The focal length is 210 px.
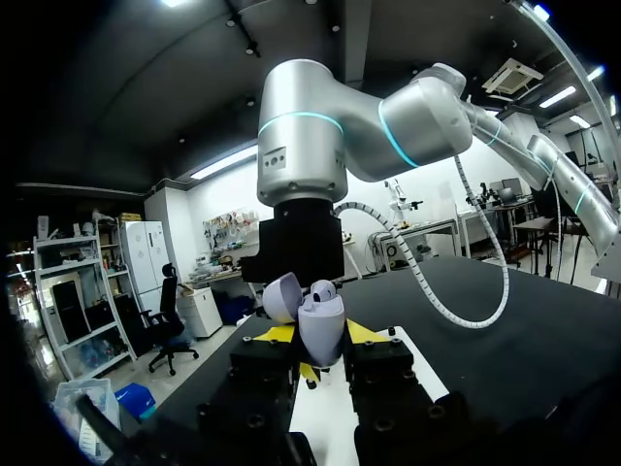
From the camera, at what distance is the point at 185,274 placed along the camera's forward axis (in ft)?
9.557

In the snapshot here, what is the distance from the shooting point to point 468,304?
28.9 centimetres

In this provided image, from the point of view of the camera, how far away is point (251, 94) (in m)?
2.319

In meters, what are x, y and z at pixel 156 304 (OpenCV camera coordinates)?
(-2.499, 0.893, 2.182)

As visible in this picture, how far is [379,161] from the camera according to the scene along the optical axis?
208 mm

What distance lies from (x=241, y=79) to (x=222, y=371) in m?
3.164

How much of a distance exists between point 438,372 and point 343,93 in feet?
1.108

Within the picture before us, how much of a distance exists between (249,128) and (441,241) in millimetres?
3512

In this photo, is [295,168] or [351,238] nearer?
[295,168]

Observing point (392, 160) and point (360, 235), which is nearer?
point (392, 160)

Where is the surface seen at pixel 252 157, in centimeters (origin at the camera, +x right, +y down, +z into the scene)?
(-124.4, -149.2, 315.9)

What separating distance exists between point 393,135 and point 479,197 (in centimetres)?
303.9

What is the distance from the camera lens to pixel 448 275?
45.9 cm

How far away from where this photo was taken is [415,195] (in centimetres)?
281.4

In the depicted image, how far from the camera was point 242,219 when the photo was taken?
3220mm

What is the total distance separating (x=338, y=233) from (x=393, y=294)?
0.327 metres

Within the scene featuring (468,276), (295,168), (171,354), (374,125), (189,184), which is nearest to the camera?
(295,168)

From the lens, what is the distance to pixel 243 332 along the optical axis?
0.441 metres

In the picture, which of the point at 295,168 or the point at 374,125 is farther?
the point at 374,125

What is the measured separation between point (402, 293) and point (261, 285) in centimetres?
285.2

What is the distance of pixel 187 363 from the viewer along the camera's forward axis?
1.527 meters

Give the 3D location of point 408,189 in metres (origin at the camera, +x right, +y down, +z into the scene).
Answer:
(1.247, -0.818, 2.827)

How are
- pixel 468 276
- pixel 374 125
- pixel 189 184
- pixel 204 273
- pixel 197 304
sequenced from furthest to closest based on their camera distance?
pixel 189 184 > pixel 204 273 > pixel 197 304 > pixel 468 276 > pixel 374 125
